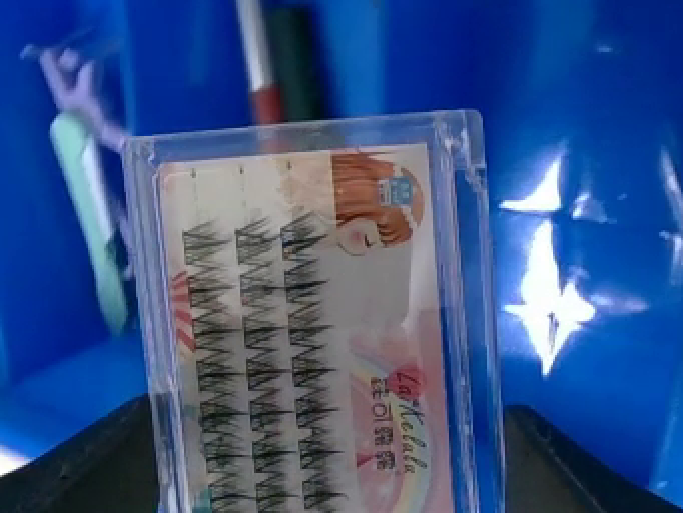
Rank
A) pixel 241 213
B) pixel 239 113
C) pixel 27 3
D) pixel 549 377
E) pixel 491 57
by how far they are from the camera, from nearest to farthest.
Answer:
pixel 241 213 → pixel 491 57 → pixel 549 377 → pixel 239 113 → pixel 27 3

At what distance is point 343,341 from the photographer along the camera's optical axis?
14.0cm

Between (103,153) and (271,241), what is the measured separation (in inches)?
7.71

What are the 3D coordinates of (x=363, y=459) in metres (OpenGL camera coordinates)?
(0.004, -0.037, -0.141)

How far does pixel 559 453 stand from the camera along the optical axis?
11.1cm

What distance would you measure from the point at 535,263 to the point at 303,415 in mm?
129

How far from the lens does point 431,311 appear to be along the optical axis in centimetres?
14.0

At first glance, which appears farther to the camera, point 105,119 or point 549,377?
point 105,119

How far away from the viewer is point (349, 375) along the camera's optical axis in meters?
0.140

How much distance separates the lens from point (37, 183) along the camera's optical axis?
1.038ft

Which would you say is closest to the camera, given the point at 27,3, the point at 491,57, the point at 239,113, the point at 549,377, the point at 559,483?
the point at 559,483

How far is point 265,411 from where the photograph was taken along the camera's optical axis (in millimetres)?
140

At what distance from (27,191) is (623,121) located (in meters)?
0.223

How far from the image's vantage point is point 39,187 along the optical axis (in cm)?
31.7

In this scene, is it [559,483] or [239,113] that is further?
[239,113]

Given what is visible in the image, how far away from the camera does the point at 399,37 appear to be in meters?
0.199

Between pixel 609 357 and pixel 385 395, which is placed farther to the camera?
pixel 609 357

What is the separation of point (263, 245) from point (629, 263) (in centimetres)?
13.7

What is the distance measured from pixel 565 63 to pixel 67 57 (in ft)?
0.605

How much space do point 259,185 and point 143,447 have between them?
5.0 centimetres

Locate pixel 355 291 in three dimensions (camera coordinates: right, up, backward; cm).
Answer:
(0.3, -0.6, -13.9)

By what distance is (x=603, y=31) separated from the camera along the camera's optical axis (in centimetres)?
21.9

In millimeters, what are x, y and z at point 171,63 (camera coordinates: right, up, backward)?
(-53, 60, -253)
